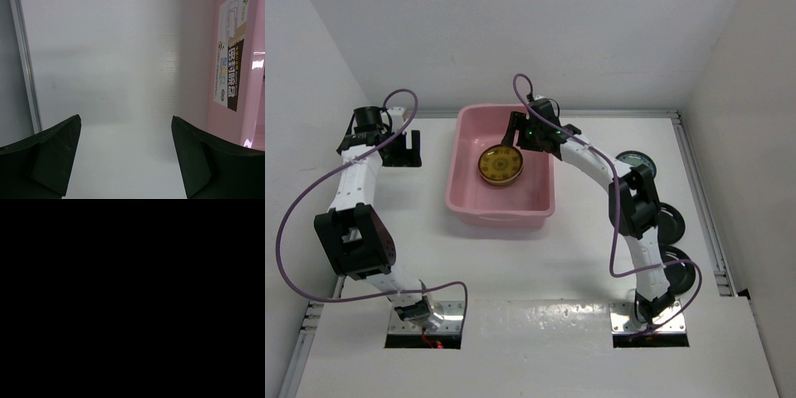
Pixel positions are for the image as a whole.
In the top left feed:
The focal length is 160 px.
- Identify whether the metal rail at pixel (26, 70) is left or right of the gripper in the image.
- In the photo, the metal rail at pixel (26, 70) is found to the left of the gripper.
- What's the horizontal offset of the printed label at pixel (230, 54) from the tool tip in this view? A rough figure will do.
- Measured sideways from the fingers, the position of the printed label at pixel (230, 54) is 14 cm right.
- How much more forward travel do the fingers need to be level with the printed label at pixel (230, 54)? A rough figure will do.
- The approach depth from the fingertips to the printed label at pixel (230, 54) is about 11 cm.
